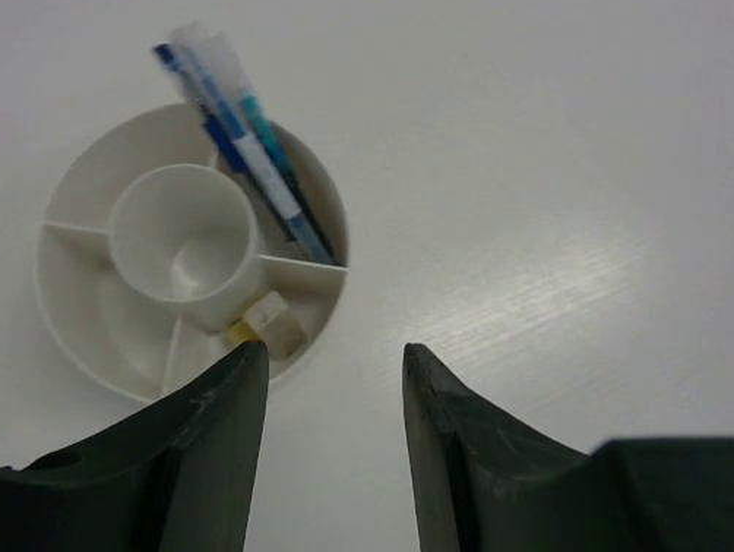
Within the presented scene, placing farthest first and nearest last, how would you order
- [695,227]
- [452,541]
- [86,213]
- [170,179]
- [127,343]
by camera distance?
[695,227]
[127,343]
[86,213]
[170,179]
[452,541]

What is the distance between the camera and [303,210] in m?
0.297

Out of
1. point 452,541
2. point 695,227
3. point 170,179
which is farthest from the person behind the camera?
point 695,227

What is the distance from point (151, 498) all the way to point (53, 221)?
24.0cm

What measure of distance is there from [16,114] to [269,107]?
16.6 cm

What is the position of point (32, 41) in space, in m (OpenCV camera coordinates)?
(-0.226, -0.158, 0.382)

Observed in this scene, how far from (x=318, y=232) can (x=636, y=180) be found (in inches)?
9.00

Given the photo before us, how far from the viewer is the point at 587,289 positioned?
37.0cm

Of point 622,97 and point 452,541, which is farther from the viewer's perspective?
point 622,97

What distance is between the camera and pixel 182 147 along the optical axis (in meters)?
0.289

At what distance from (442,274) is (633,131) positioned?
0.559 feet

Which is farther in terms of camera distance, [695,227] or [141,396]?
[695,227]

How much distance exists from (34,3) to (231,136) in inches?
9.45

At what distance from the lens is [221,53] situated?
25.2 cm

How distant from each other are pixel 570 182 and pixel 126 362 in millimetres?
299

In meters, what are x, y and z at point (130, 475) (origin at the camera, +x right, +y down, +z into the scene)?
(-0.027, 0.022, 0.063)

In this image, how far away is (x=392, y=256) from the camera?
36.6 cm

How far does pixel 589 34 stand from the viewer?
0.411 m

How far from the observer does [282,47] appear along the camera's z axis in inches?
15.47

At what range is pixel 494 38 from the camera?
406mm

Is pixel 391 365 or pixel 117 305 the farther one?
pixel 391 365

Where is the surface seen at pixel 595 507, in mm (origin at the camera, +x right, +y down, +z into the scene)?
(15, 15, 36)

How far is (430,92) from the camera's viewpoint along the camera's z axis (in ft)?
1.288
